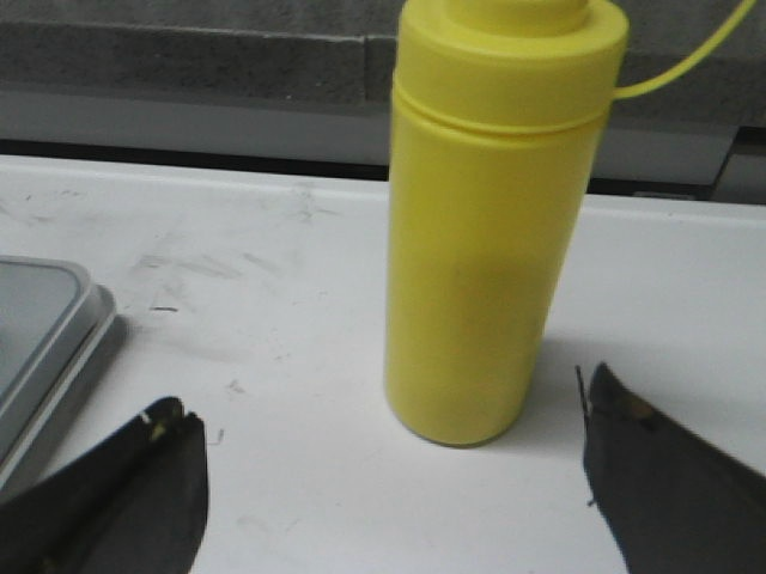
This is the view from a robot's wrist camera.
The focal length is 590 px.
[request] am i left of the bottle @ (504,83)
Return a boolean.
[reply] True
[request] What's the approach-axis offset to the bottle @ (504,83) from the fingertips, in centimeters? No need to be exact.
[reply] Around 4 cm to go.
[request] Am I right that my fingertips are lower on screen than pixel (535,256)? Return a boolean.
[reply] True.
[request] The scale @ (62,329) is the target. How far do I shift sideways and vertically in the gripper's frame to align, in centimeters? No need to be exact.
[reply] Aligning the claw with the scale @ (62,329) in the gripper frame takes 13 cm to the left and 4 cm down.
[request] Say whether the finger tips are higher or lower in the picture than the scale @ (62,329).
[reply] In the picture, the finger tips appear lower than the scale @ (62,329).
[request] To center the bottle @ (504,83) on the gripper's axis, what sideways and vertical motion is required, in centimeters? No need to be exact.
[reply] To center the bottle @ (504,83) on the tool axis, the gripper moves 3 cm to the right and 6 cm up.
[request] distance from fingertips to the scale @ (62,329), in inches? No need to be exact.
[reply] The fingertips are 7 in from the scale @ (62,329).
